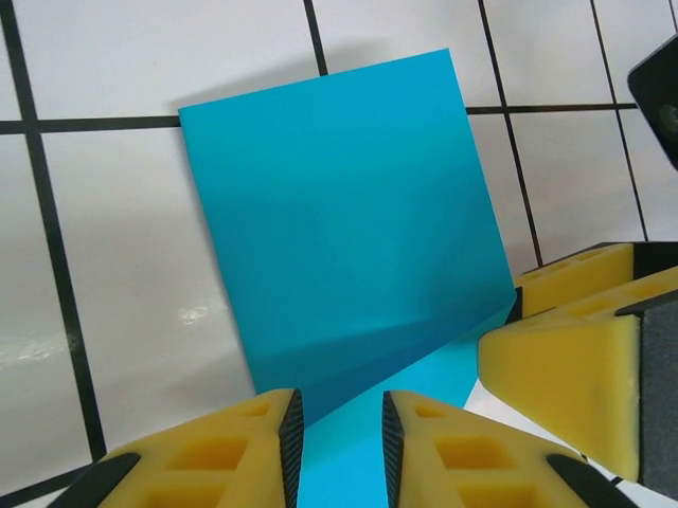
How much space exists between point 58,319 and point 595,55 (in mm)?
307

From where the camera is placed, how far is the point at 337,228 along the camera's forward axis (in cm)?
14.1

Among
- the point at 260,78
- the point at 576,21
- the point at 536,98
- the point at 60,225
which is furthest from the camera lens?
the point at 576,21

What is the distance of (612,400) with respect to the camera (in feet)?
0.285

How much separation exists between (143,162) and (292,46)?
0.074 m

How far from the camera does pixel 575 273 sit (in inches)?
5.72

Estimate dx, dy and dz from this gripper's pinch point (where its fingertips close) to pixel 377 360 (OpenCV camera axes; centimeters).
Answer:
(1.2, 0.1, 4.7)

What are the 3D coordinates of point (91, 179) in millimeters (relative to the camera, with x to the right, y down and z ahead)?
(-74, -23, 126)

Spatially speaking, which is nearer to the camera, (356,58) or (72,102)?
(72,102)

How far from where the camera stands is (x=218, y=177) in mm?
138

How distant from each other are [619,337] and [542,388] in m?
0.023

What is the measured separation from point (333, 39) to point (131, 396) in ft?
0.493

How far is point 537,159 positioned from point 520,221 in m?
0.038

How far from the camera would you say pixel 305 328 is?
139mm

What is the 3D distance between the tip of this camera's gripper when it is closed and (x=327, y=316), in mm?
48

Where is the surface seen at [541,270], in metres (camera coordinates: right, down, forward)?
(0.080, 0.005, 0.163)

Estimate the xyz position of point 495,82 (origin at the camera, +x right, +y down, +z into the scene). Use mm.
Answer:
(80, -88, 210)

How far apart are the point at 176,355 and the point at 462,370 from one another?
9.6 cm

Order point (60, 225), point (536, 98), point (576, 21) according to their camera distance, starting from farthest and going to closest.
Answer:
point (576, 21) → point (536, 98) → point (60, 225)

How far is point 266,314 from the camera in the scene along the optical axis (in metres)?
0.139

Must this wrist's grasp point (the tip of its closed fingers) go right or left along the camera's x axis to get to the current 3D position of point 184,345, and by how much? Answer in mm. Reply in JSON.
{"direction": "left", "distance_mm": 50}

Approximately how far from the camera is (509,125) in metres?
0.211

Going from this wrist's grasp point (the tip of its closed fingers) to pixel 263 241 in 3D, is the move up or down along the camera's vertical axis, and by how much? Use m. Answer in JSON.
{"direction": "up", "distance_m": 0.039}

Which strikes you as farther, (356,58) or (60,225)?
(356,58)

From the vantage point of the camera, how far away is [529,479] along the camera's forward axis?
5.7cm

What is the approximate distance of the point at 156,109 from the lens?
0.136 metres
